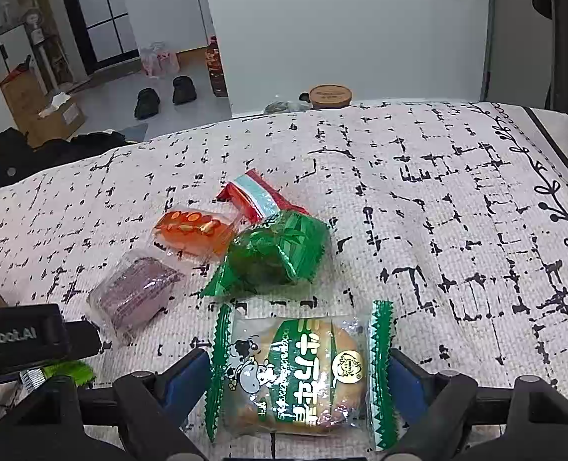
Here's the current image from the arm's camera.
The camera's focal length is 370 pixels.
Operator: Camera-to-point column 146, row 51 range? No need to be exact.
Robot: 2077 millimeters
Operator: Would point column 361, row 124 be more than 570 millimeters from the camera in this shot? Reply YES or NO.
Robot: NO
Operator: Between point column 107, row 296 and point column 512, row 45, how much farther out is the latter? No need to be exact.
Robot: 718 millimeters
